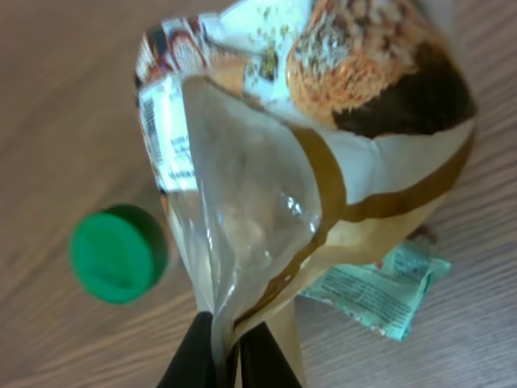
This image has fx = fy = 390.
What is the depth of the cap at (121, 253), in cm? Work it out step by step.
Physical size: about 6.9 cm
Opposite edges: (74, 271), (164, 238)
Apparent size = sqrt((164 - 74)^2 + (271 - 238)^2) = 96 px
Distance from the camera = focal length * physical size / apparent size = 390 * 6.9 / 96 = 28.0 cm
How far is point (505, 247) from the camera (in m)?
0.261
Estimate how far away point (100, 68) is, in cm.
32.7
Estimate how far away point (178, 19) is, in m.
0.295
